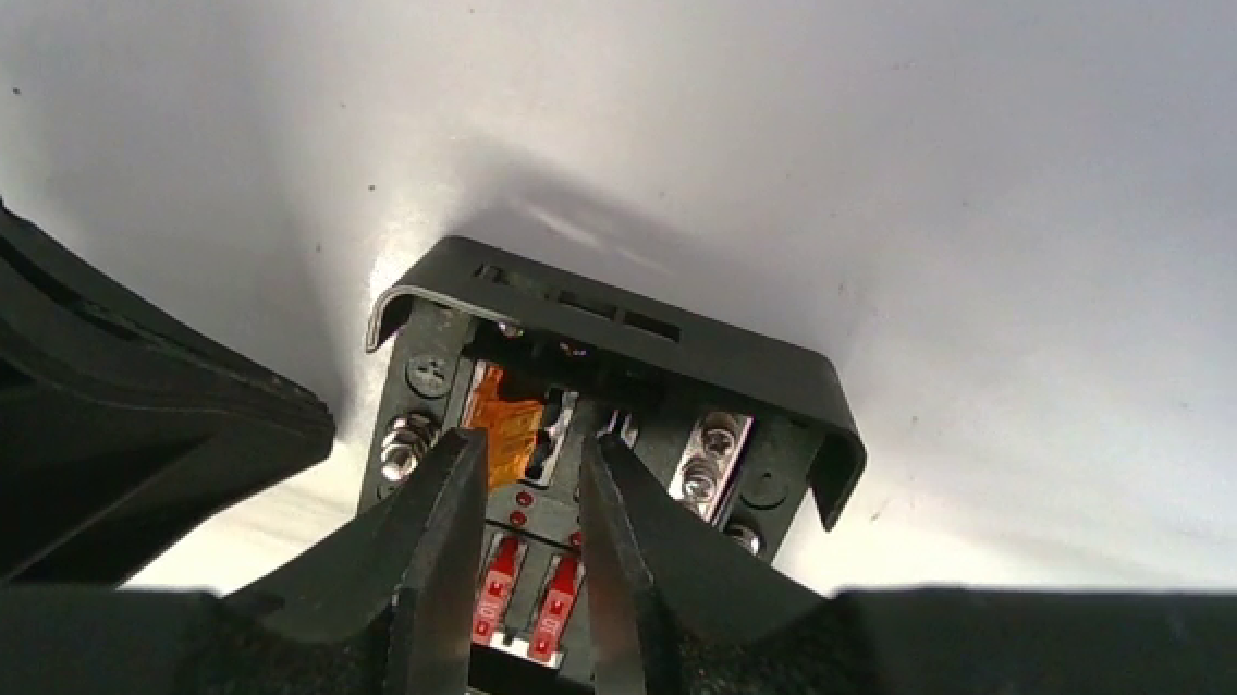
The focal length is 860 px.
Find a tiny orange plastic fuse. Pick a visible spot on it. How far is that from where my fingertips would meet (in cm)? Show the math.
Where the fingertips would meet: at (516, 449), depth ~ 14.9 cm
Tiny orange plastic fuse: at (510, 425), depth ~ 15.9 cm
Ahead = object depth - fingertip depth = 15.9 - 14.9 = 1.0 cm
Right of the fingertips ~ -0.1 cm
Down from the fingertips ~ -0.3 cm
Total distance = sqrt(ahead**2 + right**2 + down**2) = sqrt(1.0**2 + (-0.1)**2 + (-0.3)**2) = 1.0 cm
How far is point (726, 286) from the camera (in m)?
0.170
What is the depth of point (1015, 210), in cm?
15.6
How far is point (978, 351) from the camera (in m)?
0.168
